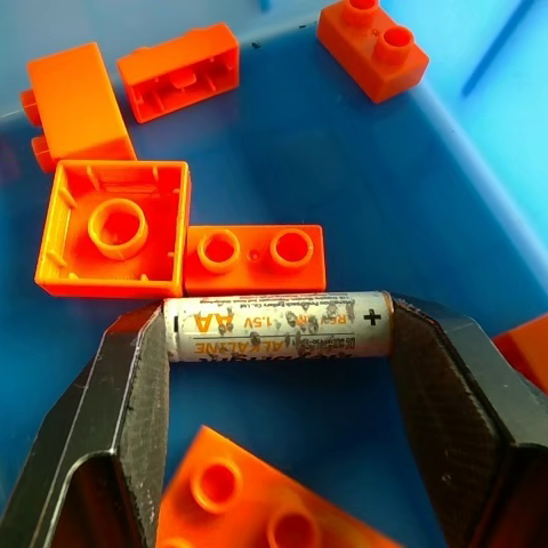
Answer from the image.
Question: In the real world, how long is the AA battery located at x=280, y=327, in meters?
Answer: The length of the AA battery located at x=280, y=327 is about 0.05 m.

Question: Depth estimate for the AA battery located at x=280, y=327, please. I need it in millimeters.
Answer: The distance from the camera to the AA battery located at x=280, y=327 is 95 mm.

